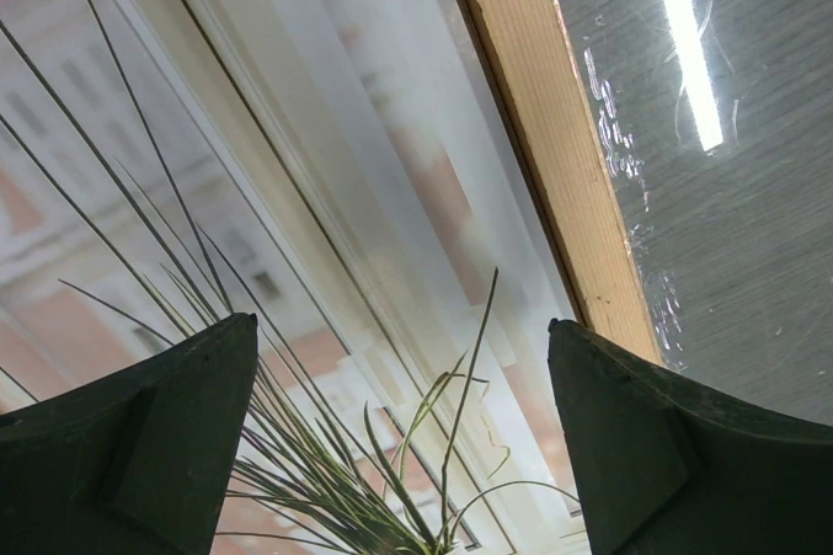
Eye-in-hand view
approach-axis distance from fingertips to the pane at 778,222 (centimeters):
3
left or right from the gripper to the pane at 778,222:
right
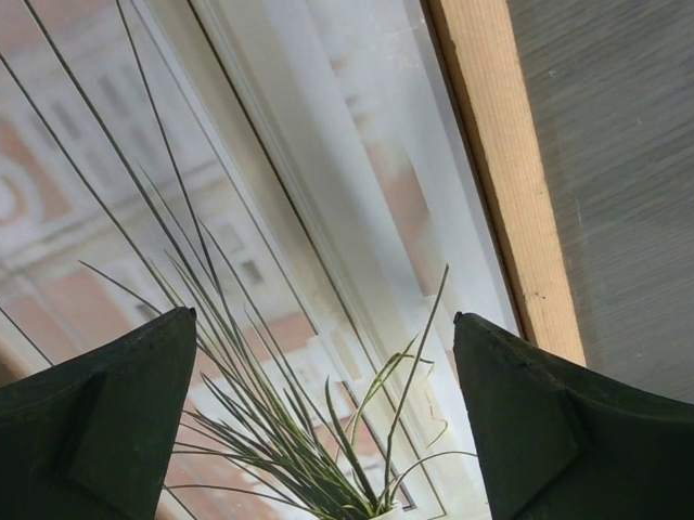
approach-axis distance from fingertips to the pane at 658,80 (centimeters):
5
left or right from the gripper to the pane at 658,80:
right
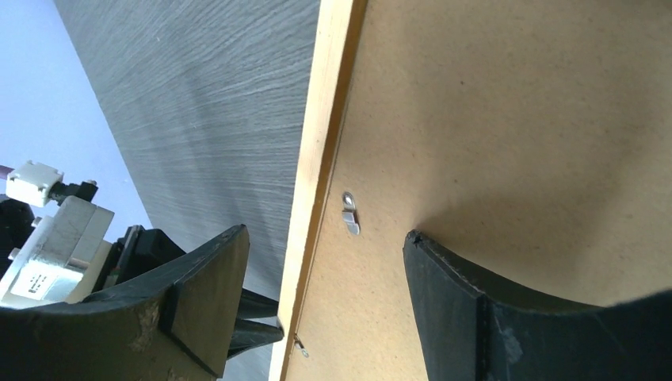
approach-axis distance from fingertips to the small metal clip at 349,213 (centimeters):
2
left or right from the gripper to the small metal clip at 349,213:
right
